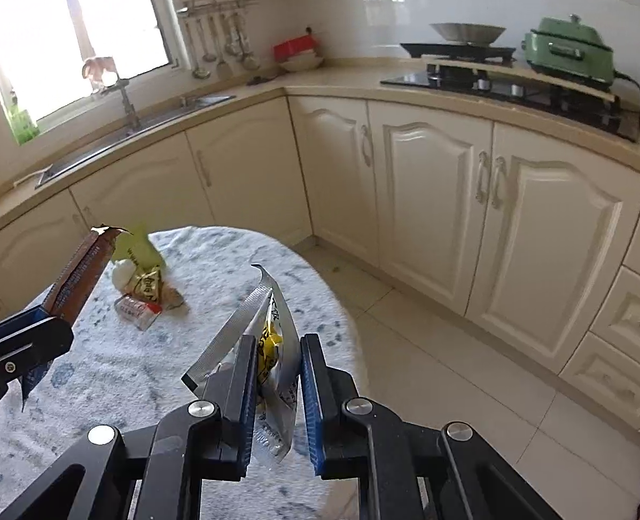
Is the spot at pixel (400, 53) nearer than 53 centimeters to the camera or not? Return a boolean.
False
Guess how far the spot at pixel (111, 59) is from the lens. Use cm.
95.0 centimeters.
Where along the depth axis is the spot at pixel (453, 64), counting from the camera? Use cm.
72.3 centimeters.
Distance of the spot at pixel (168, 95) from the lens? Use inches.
51.5 inches.
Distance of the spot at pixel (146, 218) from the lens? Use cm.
98.0 centimeters.
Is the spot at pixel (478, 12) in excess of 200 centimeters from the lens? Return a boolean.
False
